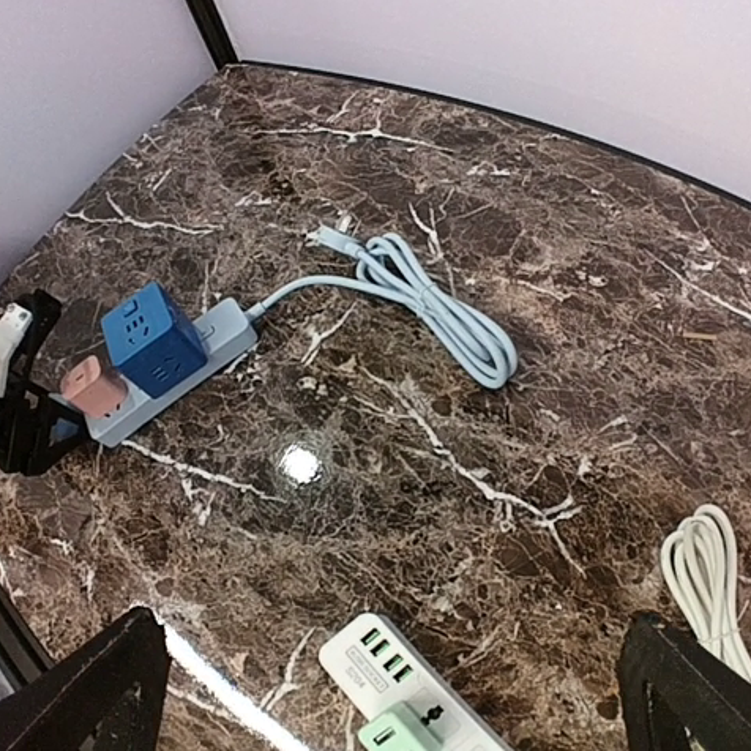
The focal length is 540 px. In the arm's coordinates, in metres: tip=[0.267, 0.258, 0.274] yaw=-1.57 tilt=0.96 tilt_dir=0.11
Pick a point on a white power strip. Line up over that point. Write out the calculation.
White power strip: pixel (374, 665)
Where the gripper would land: (458, 646)
Gap right in the picture ≈ -0.050 m
Gap up in the picture ≈ -0.011 m
Picture right, in the arm's axes = (cos(yaw), sin(yaw)) = (cos(-1.57), sin(-1.57)) = (0.001, -1.000)
Picture up, in the arm's axes = (-sin(yaw), cos(yaw)) = (1.000, 0.001)
Move = gap right × picture right + gap up × picture up = -0.050 × (0.001, -1.000) + (-0.011) × (1.000, 0.001) = (-0.011, 0.050) m
Goal = tip + move = (0.267, 0.258) + (-0.011, 0.050) = (0.256, 0.308) m
Length of the move = √((-0.011)² + 0.050²) = 0.051 m
Lined up before moving (within 0.02 m)? 0.051 ≥ 0.02, so no
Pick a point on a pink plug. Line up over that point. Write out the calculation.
Pink plug: pixel (95, 388)
Where the gripper would land: (458, 646)
Gap right in the picture ≈ -0.280 m
Gap up in the picture ≈ 0.182 m
Picture right, in the arm's axes = (cos(yaw), sin(yaw)) = (cos(-1.57), sin(-1.57)) = (0.001, -1.000)
Picture up, in the arm's axes = (-sin(yaw), cos(yaw)) = (1.000, 0.001)
Move = gap right × picture right + gap up × picture up = -0.280 × (0.001, -1.000) + 0.182 × (1.000, 0.001) = (0.182, 0.280) m
Goal = tip + move = (0.267, 0.258) + (0.182, 0.280) = (0.449, 0.538) m
Length of the move = √(0.182² + 0.280²) = 0.334 m
Lined up before moving (within 0.02 m)? 0.334 ≥ 0.02, so no
